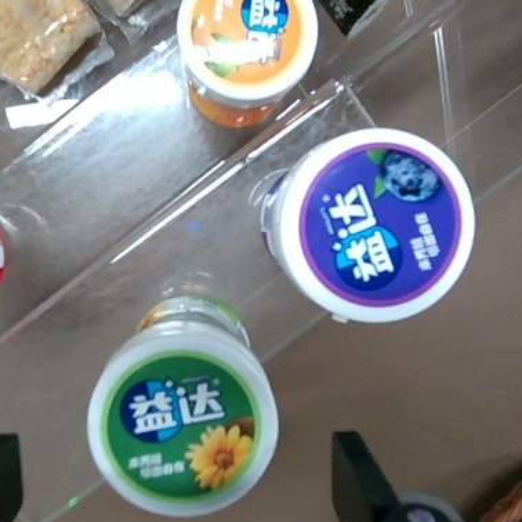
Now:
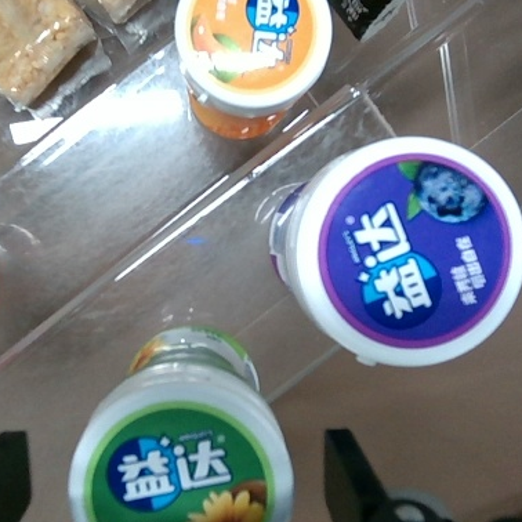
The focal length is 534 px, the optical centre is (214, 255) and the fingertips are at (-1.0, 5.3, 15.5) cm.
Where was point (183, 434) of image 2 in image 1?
[184, 377]
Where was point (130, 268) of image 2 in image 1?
[134, 245]
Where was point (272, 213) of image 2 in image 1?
[264, 195]
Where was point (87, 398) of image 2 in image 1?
[96, 360]
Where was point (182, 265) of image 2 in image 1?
[182, 242]
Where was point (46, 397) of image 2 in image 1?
[60, 358]
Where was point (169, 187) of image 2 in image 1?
[169, 171]
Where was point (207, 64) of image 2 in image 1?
[206, 59]
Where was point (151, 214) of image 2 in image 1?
[152, 196]
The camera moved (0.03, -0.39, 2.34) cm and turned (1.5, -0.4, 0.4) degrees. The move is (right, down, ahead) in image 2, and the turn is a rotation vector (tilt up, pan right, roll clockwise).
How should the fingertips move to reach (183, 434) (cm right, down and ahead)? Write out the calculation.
Match in image 1: (184, 377)
Lens distortion: small
Corrected for the turn = (184, 377) rotated by (-1.5, 0.4, -0.4) degrees = (188, 392)
Disparity in y = 392 − 434 = -42 px
Pixels from centre = 392 − 255 = 137 px
Depth = (focal length × move down − pixels from centre × move ahead) / disparity = (534 × (-0.39) − 137 × 2.34) / (-42) = (-208.26 − 320.58) / (-42) = -528.84 / (-42) = 12.6 cm
Right of the camera = (x − centre x) × depth / focal length = (183 − 214) × 12.6 / 534 = -0.7 cm
Down from the camera = (y − centre y) × depth / focal length = (434 − 255) × 12.6 / 534 = 4.2 cm
Offset = (right, down, depth) − fingertips = (-0.7, 4.2, 12.6) − (-1.0, 5.3, 15.5) = (0.3, -1.1, -2.9) cm
Between the fingers? maybe
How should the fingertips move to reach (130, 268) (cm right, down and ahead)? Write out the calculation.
Match in image 1: (134, 245)
Lens distortion: small
Corrected for the turn = (134, 245) rotated by (-1.5, 0.4, -0.4) degrees = (138, 260)
Disparity in x = 138 − 130 = 8 px, too small to triangulate
Depth ≈ 21.0 cm
Right of the camera = (x − centre x) × depth / focal length = (130 − 214) × 21.0 / 534 = -3.3 cm
Down from the camera = (y − centre y) × depth / focal length = (268 − 255) × 21.0 / 534 = 0.5 cm
Offset = (right, down, depth) − fingertips = (-3.3, 0.5, 21.0) − (-1.0, 5.3, 15.5) = (-2.3, -4.8, 5.5) cm
Between the fingers? no
